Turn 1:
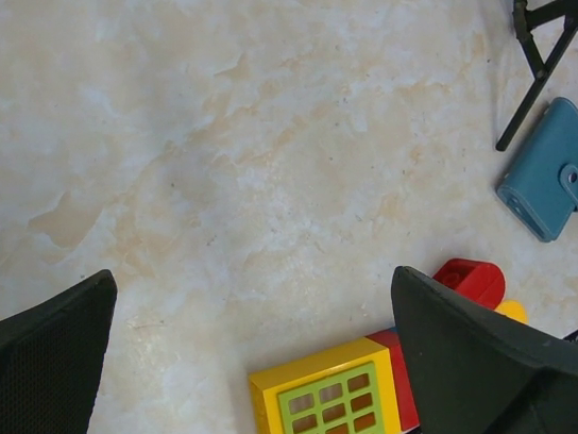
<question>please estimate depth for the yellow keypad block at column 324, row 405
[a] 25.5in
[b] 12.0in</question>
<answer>[b]</answer>
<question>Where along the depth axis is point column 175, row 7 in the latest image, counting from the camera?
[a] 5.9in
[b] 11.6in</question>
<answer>[b]</answer>
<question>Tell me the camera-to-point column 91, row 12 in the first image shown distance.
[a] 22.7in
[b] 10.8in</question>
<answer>[b]</answer>
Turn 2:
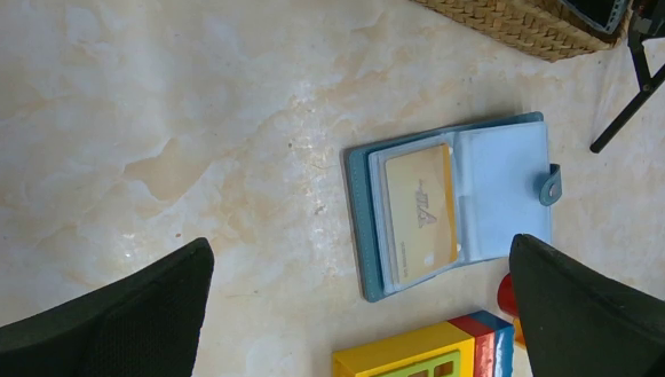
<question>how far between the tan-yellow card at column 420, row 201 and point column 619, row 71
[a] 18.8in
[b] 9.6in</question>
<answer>[b]</answer>
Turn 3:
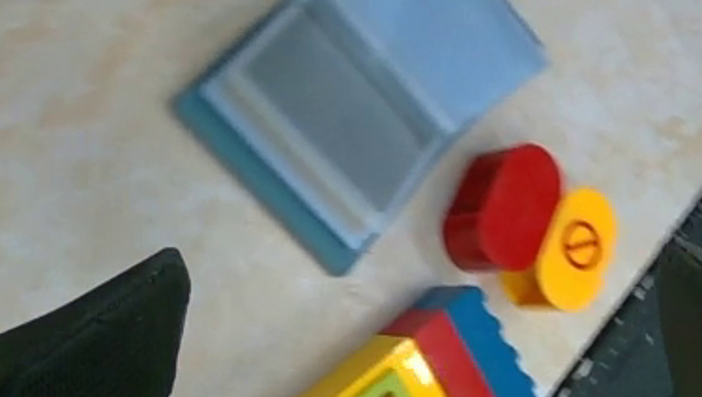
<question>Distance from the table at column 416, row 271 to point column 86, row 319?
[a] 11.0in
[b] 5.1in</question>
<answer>[a]</answer>
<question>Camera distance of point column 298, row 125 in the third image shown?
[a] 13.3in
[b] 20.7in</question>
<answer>[a]</answer>
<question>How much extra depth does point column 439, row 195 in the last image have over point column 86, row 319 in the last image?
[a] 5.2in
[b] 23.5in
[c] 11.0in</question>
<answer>[c]</answer>
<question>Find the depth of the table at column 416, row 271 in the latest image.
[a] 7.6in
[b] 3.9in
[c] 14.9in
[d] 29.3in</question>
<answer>[c]</answer>
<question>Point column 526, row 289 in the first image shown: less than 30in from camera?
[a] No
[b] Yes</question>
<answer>[b]</answer>
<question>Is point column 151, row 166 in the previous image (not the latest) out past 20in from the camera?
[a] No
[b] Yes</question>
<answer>[a]</answer>
